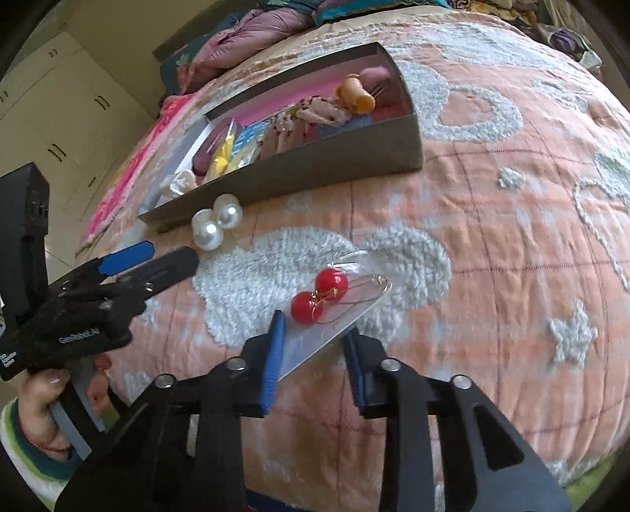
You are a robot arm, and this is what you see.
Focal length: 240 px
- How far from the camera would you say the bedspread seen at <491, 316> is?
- 87 millimeters
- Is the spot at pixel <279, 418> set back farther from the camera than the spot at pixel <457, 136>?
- no
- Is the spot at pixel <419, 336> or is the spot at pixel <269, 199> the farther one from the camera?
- the spot at pixel <269, 199>
